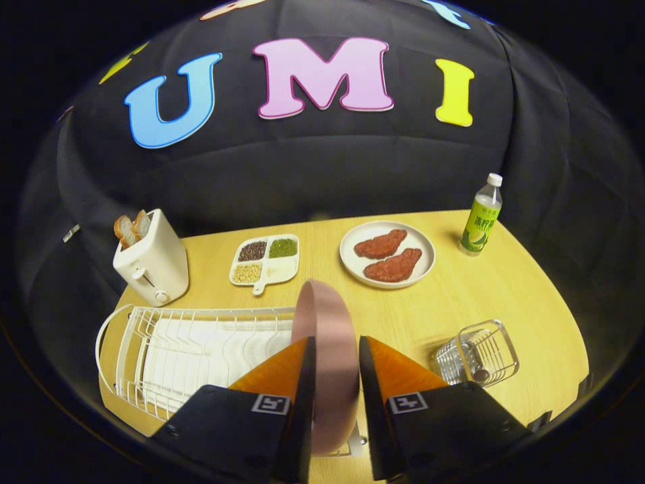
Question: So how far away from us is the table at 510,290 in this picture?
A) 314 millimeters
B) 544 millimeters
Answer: A) 314 millimeters

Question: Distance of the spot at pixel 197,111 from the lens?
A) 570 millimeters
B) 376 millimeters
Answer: B) 376 millimeters

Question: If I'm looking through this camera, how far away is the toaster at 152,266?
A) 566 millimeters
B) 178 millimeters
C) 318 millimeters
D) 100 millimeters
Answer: C) 318 millimeters

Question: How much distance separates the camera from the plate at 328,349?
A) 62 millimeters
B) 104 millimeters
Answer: B) 104 millimeters

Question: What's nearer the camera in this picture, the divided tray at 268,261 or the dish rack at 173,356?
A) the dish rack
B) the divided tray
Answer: A) the dish rack

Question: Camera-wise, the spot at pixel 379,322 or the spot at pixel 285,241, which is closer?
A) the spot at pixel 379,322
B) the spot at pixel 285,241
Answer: A) the spot at pixel 379,322

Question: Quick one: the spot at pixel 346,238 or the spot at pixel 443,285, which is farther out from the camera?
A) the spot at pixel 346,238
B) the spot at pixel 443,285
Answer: A) the spot at pixel 346,238

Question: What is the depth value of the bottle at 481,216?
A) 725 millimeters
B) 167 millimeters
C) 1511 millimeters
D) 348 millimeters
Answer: D) 348 millimeters

